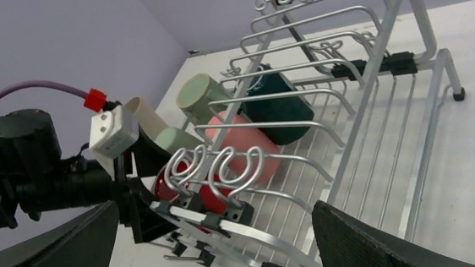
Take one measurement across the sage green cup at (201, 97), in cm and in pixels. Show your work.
Physical size ≈ 7.1 cm
Edge pixels: (186, 114), (215, 82)
Apparent size = √((215 − 186)² + (114 − 82)²) = 43 px
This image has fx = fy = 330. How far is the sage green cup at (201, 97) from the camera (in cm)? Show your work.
Depth = focal length × physical size ÷ apparent size = 330 × 7.1 ÷ 43 = 54.5 cm
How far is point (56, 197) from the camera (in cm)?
37.2
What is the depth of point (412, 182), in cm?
33.6
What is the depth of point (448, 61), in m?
0.381
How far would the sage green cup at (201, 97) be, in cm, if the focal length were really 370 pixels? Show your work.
Depth = focal length × physical size ÷ apparent size = 370 × 7.1 ÷ 43 = 61.1 cm
